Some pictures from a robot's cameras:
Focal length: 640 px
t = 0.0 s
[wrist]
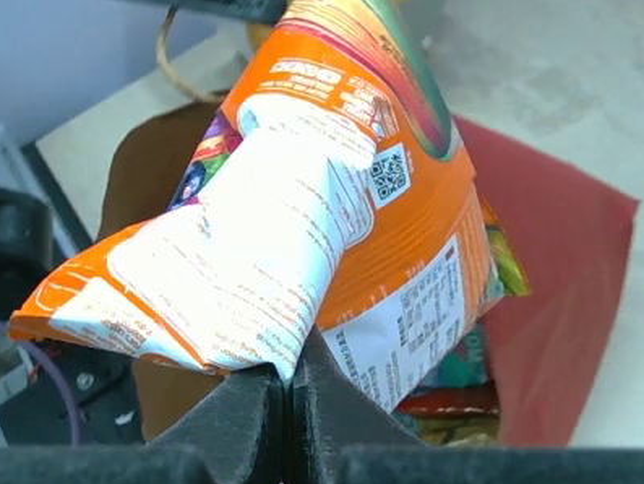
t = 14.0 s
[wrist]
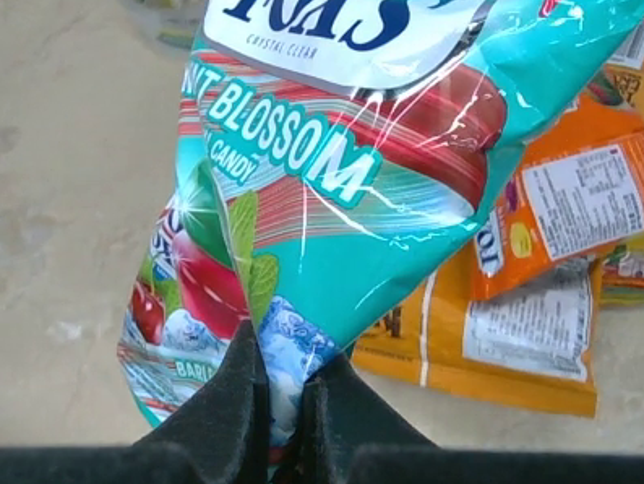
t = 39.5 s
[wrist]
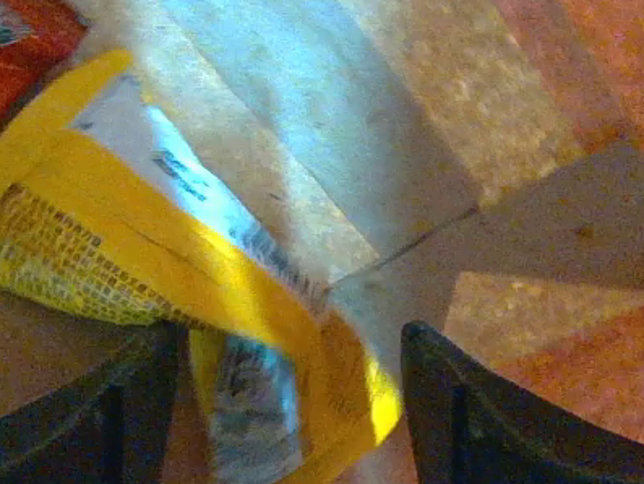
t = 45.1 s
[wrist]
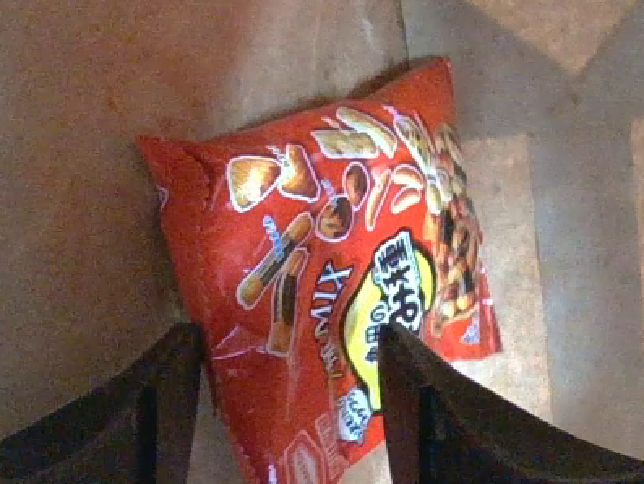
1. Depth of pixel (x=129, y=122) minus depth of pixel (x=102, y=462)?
It's 73 mm deeper.
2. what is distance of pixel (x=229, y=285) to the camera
Roughly 141 mm.
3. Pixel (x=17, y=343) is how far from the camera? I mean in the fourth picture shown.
It's 127 mm away.
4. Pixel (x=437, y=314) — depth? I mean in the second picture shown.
Somewhere near 348 mm.
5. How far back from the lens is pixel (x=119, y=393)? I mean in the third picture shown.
Somewhere near 99 mm.
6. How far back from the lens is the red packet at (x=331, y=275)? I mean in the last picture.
I'd estimate 163 mm.
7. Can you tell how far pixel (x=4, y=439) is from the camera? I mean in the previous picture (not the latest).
78 mm.
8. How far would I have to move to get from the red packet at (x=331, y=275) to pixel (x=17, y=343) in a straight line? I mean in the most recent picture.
Straight line: 75 mm.
